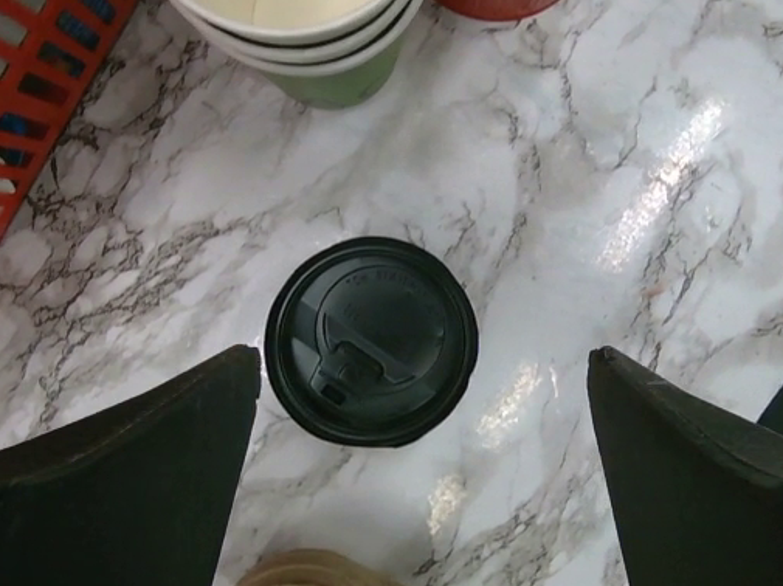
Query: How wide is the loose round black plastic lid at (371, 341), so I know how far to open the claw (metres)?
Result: 0.094 m wide.
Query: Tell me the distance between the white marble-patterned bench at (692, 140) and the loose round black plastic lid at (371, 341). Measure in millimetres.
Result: That's roughly 200 mm.
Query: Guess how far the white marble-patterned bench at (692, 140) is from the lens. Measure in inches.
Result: The camera is 12.7 in from the white marble-patterned bench at (692, 140).
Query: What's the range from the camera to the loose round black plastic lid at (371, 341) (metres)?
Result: It's 0.277 m away.
